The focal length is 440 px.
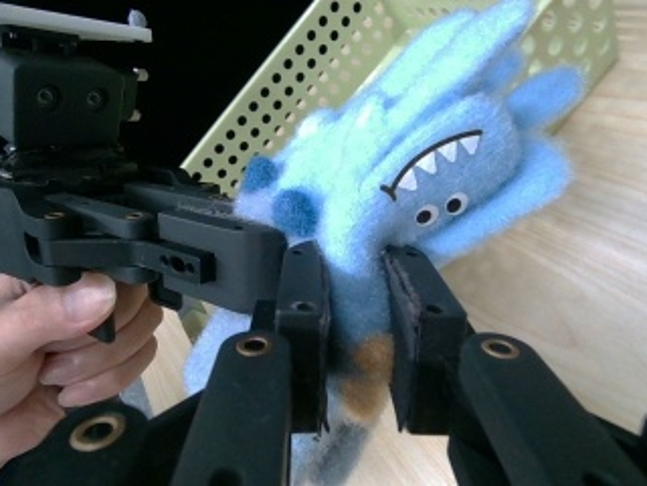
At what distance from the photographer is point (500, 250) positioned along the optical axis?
248 mm

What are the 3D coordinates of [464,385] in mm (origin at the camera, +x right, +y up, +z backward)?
(21, -21, -66)

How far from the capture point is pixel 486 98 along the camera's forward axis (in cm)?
9.3

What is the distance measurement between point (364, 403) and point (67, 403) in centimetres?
15.7

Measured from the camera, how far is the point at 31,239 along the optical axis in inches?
5.37

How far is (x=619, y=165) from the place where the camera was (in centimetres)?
23.1

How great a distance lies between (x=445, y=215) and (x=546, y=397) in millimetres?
50

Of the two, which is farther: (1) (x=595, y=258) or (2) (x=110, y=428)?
(1) (x=595, y=258)

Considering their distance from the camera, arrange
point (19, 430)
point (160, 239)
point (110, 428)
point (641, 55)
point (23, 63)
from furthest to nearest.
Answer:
point (641, 55), point (19, 430), point (23, 63), point (160, 239), point (110, 428)

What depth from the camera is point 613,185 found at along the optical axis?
8.97 inches

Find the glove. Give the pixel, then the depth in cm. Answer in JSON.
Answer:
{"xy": [364, 175], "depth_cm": 9.7}

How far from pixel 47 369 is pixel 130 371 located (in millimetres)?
35

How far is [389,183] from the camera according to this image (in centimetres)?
9.5

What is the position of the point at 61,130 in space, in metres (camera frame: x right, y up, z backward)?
(-0.104, 0.044, -0.168)

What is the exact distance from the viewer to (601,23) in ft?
0.769

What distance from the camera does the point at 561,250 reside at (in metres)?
0.229

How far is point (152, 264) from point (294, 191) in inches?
1.93

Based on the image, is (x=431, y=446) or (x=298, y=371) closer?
(x=298, y=371)
